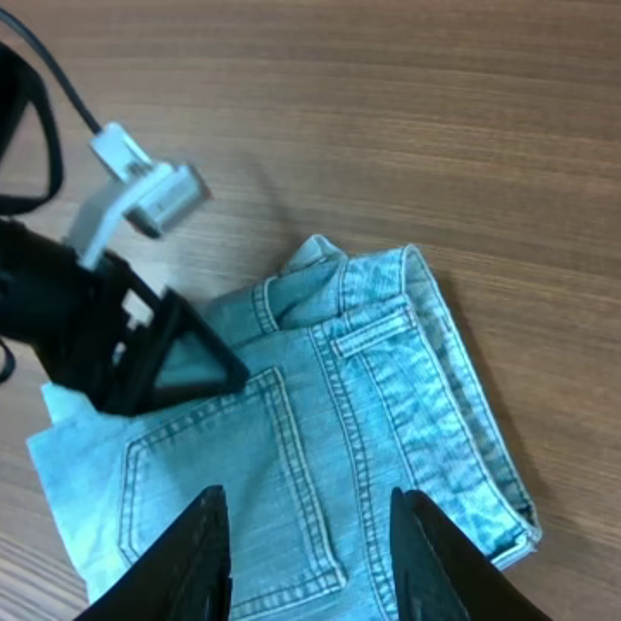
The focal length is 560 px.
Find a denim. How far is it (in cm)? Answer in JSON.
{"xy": [356, 420], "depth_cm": 32.4}
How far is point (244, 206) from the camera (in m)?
0.418
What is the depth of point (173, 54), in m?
0.475
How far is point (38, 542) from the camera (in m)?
0.389
